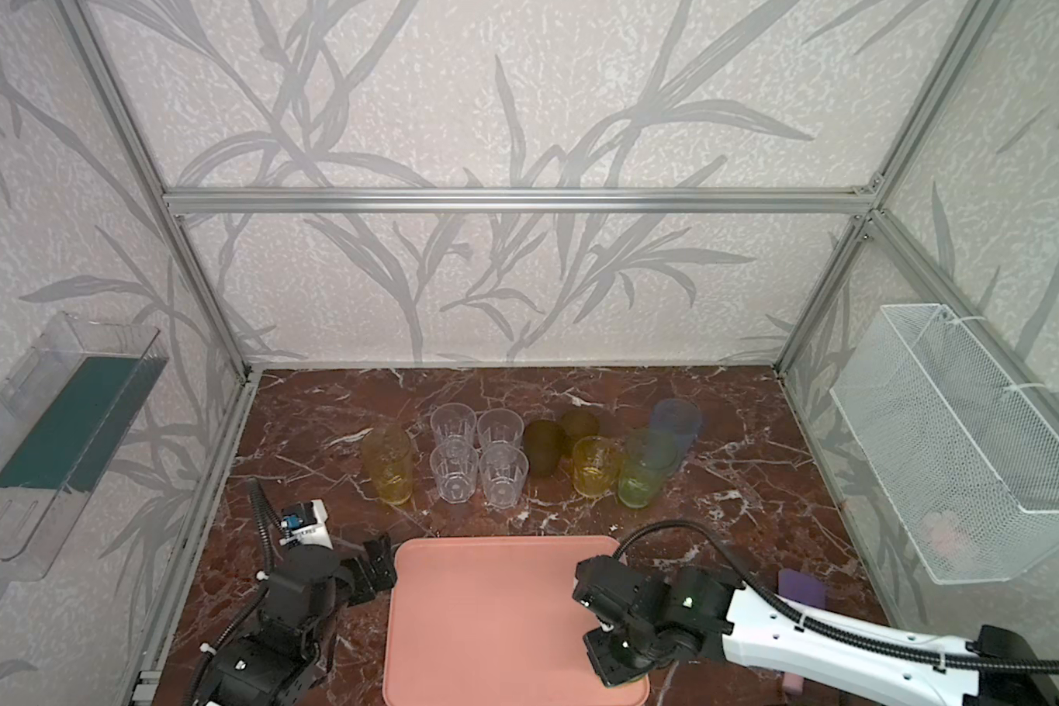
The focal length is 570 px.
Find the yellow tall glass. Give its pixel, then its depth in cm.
(385, 448), 108.6 cm
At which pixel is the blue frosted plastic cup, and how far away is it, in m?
(671, 422), 1.004 m
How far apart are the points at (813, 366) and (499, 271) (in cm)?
69.0
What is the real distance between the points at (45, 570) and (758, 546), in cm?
99.3
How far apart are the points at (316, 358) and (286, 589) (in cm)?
79.5
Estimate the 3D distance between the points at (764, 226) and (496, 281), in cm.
50.0
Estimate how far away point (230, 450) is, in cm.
112.5
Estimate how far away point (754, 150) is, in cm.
93.4
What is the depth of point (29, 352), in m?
0.71
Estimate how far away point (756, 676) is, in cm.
84.0
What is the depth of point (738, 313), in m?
1.19
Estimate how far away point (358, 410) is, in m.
1.16
